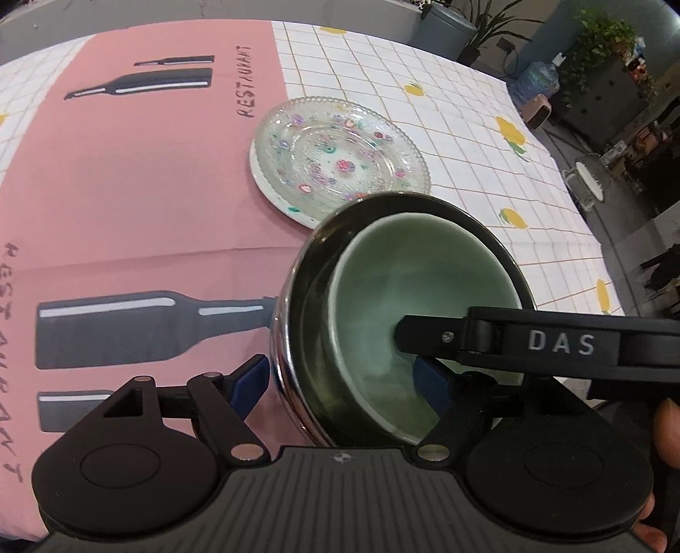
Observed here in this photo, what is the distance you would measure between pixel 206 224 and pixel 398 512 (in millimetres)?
205

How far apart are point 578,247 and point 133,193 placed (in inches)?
21.81

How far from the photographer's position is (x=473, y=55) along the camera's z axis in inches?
52.82

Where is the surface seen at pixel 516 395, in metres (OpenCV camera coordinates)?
(0.054, 0.034, 0.083)

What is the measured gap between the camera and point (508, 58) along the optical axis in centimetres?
165.0

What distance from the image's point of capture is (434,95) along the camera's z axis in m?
0.399

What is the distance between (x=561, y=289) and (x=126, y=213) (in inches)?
17.61

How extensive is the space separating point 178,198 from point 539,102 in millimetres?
2161

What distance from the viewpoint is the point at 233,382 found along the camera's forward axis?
0.102m

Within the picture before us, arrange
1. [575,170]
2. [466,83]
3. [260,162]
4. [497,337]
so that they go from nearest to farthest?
[497,337] < [260,162] < [466,83] < [575,170]

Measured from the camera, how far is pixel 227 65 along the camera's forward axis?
11.00 inches

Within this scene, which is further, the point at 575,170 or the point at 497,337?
the point at 575,170

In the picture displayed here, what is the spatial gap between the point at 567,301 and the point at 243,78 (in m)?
0.453

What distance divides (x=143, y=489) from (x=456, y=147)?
41.7 centimetres

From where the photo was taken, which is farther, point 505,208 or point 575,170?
point 575,170

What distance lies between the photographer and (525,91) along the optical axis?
5.716 ft

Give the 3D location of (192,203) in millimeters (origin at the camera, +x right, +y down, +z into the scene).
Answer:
(-106, -58, 203)

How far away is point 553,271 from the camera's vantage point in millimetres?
328

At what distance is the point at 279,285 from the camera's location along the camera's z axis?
0.665ft

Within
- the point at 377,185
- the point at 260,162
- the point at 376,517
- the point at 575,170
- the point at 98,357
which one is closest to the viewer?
the point at 376,517

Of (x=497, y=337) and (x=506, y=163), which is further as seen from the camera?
(x=506, y=163)

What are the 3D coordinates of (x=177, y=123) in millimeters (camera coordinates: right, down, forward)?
(-144, -141, 224)

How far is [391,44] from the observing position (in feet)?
1.453
